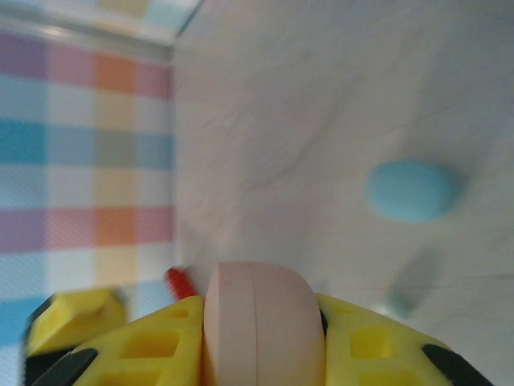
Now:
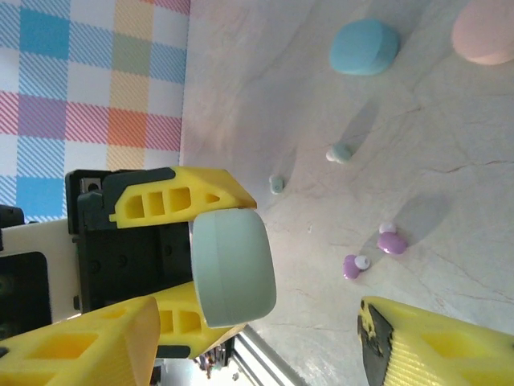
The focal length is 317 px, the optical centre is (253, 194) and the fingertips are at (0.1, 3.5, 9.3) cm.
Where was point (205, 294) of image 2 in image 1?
out of view
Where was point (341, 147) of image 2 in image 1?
[395, 296]
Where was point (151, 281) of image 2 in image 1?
out of view
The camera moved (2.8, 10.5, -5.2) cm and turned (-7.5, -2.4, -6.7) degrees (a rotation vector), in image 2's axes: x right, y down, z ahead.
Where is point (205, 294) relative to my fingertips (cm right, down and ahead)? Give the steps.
In image 1: out of view, so can't triangulate
Estimated depth ≈ 10.5 cm
Right of the camera = (x - centre x) * depth / focal length = (205 - 253) * 10.5 / 317 = -1.6 cm
Down from the camera = (y - centre y) * depth / focal length = (294 - 194) * 10.5 / 317 = 3.3 cm
From the fingertips = (right, down, depth) - fingertips = (-1.6, 3.3, 10.5) - (0.1, 3.5, 9.3) = (-1.7, -0.2, 1.2) cm
Would closing now pinch that exact spot? maybe
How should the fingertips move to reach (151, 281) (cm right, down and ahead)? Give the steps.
In image 1: out of view, so can't triangulate
Estimated depth ≈ 18.7 cm
Right of the camera = (x - centre x) * depth / focal length = (151 - 253) * 18.7 / 317 = -6.0 cm
Down from the camera = (y - centre y) * depth / focal length = (281 - 194) * 18.7 / 317 = 5.1 cm
From the fingertips = (right, down, depth) - fingertips = (-6.0, 5.1, 18.7) - (0.1, 3.5, 9.3) = (-6.1, 1.6, 9.4) cm
Would closing now pinch that exact spot? no
